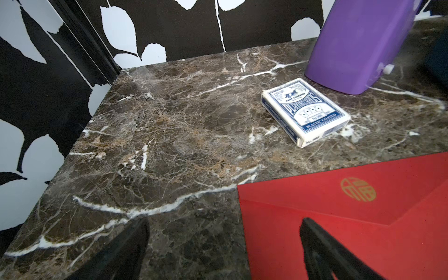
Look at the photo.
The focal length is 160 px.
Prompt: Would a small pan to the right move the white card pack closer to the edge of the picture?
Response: No.

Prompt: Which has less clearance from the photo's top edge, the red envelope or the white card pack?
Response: The white card pack.

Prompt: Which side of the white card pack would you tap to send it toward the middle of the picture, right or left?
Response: Right.

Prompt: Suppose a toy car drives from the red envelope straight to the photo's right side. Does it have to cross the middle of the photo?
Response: No.

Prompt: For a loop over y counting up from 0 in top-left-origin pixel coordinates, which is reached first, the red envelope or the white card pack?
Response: The white card pack.

